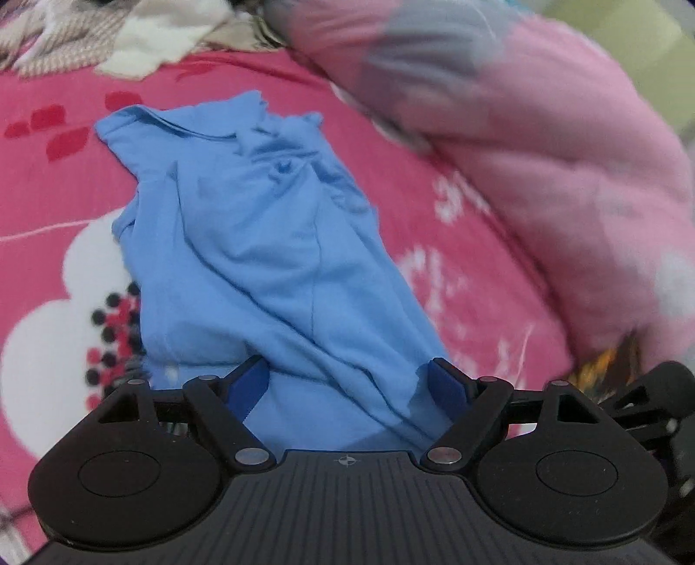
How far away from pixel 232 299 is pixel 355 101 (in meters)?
0.377

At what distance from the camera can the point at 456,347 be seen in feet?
0.914

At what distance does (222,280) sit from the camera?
0.586ft

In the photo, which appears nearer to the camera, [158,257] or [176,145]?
[158,257]

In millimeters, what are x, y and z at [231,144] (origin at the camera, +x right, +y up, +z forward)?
(-107, 129, 265)

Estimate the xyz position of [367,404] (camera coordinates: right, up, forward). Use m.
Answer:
(0.008, -0.053, 0.138)

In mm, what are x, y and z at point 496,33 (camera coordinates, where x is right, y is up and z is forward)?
(177, 301, 271)

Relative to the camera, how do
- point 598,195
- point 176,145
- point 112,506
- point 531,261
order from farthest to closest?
point 531,261, point 598,195, point 176,145, point 112,506

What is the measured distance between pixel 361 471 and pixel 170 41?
0.503 m

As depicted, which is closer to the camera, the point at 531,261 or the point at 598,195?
the point at 598,195

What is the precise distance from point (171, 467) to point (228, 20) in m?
0.546

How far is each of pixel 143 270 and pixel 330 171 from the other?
0.147 metres

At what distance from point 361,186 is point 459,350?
7.38 inches

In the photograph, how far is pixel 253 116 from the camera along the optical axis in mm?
279

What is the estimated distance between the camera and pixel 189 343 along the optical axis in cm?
16.4

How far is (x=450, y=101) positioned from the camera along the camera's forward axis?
338 millimetres

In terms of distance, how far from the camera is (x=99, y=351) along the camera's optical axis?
149 millimetres

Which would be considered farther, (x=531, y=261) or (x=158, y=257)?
(x=531, y=261)

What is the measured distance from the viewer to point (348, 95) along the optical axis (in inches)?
16.36

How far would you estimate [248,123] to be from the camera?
275mm

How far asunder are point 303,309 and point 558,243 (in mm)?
341

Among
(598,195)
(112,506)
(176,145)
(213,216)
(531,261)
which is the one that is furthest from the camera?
(531,261)

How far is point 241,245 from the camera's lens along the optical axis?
171 millimetres
